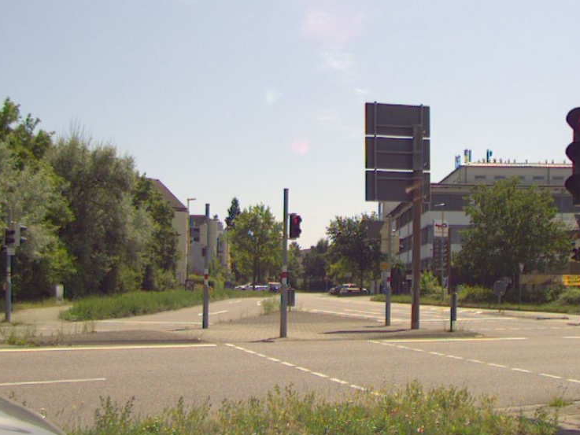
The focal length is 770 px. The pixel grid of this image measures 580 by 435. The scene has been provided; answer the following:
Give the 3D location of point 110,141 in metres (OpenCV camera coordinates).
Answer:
(-10.12, -4.04, 43.74)

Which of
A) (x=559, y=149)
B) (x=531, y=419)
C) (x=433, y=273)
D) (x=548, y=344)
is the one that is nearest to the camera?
(x=531, y=419)

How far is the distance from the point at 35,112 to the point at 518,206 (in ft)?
115

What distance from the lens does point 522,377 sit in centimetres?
1167

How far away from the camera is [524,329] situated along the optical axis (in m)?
22.1

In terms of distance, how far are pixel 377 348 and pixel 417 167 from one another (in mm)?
10353

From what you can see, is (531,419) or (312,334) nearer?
(531,419)

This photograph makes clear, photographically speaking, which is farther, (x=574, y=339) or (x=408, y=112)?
(x=408, y=112)

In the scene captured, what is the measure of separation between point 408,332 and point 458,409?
12096mm

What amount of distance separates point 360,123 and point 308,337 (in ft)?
28.8

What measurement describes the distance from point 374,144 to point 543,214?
39.6 metres

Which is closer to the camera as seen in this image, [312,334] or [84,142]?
[312,334]

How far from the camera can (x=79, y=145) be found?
44.3 metres

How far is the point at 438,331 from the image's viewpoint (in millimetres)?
20102

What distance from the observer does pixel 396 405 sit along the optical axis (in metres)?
7.19

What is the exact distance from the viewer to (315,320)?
23.8 metres

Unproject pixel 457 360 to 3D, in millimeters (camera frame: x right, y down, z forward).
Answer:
(2922, 2408, 13470)

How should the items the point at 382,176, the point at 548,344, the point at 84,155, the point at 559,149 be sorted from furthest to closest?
the point at 84,155 > the point at 382,176 > the point at 548,344 > the point at 559,149

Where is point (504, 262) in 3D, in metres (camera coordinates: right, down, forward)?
(15.72, 3.22, 57.15)

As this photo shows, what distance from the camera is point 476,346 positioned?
53.3 ft

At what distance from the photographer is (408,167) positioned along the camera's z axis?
80.5 feet

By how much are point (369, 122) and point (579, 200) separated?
1536cm

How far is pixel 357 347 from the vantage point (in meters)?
15.4
